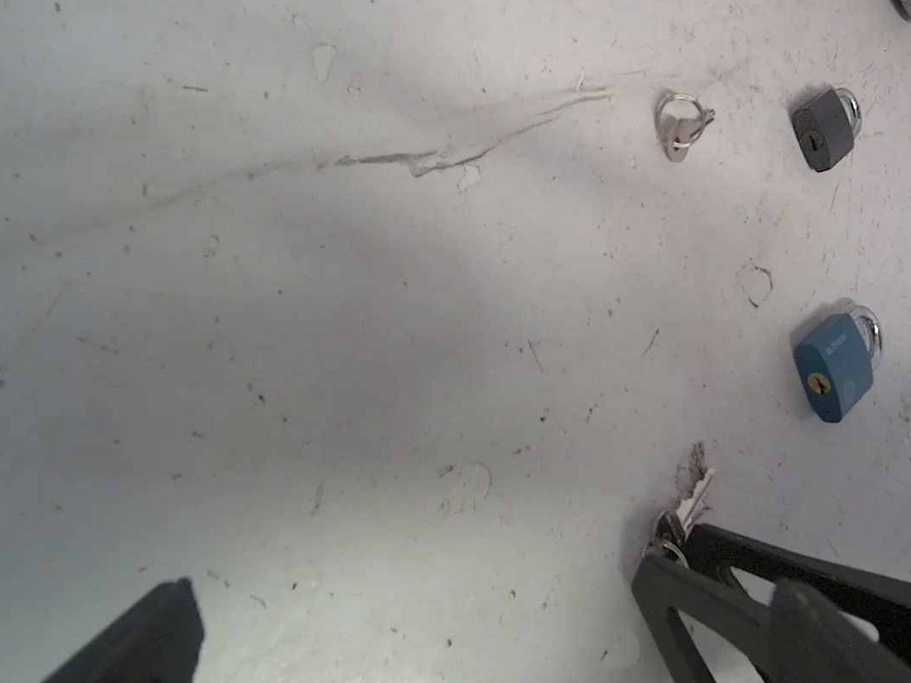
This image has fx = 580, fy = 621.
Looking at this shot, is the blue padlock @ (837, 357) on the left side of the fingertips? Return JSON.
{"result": false}

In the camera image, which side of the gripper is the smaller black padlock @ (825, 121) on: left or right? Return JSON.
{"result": "right"}

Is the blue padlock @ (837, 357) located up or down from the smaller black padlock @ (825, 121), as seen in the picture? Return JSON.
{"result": "down"}

